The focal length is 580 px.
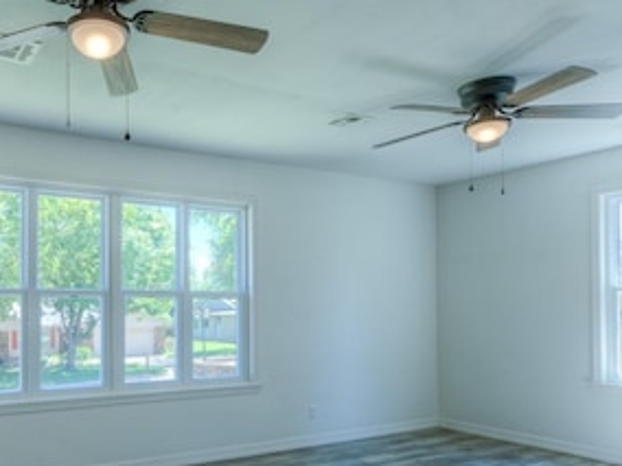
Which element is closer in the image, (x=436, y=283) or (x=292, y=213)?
(x=292, y=213)

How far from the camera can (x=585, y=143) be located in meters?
5.54

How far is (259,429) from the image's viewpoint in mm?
5159

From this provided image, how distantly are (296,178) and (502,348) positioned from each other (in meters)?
2.71

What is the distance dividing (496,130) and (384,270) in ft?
8.93

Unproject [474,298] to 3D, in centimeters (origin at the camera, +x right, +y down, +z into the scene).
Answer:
(160, 73, 661)

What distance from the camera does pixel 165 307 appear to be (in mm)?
4759

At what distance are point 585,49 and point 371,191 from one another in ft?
9.94

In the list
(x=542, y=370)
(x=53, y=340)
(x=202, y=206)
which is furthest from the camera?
(x=542, y=370)

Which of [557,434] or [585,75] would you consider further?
[557,434]

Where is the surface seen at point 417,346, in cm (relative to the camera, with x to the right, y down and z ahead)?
(107, 128, 669)

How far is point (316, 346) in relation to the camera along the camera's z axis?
570 cm

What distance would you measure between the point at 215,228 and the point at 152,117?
1.46 meters

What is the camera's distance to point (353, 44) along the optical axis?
325cm

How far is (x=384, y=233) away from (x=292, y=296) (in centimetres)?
143

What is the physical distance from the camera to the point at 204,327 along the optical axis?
501 cm

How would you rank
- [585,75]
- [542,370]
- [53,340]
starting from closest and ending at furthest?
[585,75], [53,340], [542,370]

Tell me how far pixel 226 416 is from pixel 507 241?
10.9 feet

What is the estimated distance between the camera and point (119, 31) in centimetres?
222

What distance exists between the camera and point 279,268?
217 inches

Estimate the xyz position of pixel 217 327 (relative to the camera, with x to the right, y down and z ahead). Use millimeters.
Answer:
(-871, 861, 5112)

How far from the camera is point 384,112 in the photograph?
4367 mm

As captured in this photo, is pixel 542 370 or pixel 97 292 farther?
pixel 542 370
